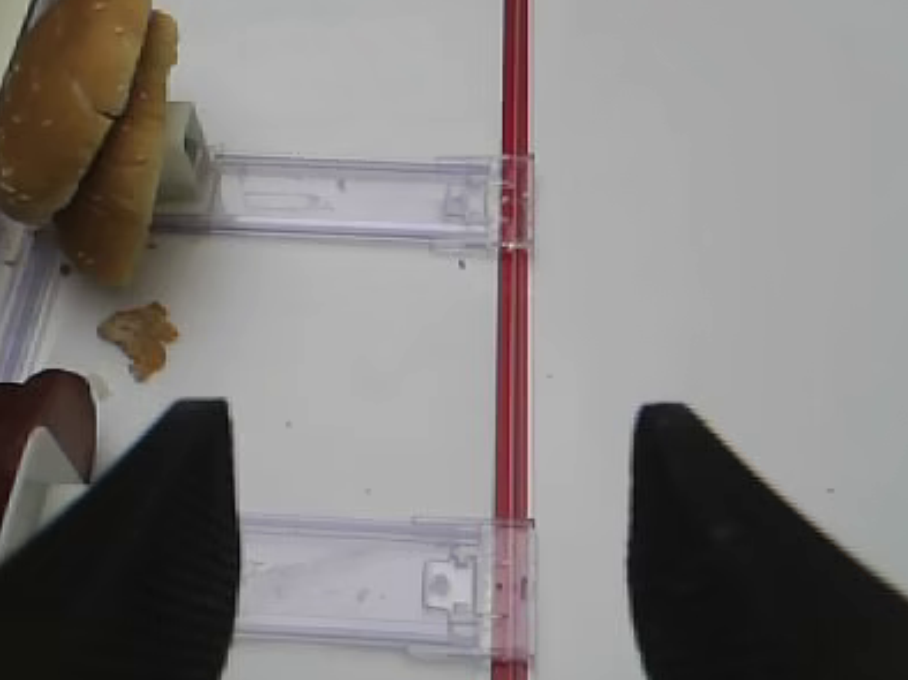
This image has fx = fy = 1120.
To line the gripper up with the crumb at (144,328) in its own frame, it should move 4 in to the left and 4 in down.
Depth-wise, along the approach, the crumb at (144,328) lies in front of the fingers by 9 in.
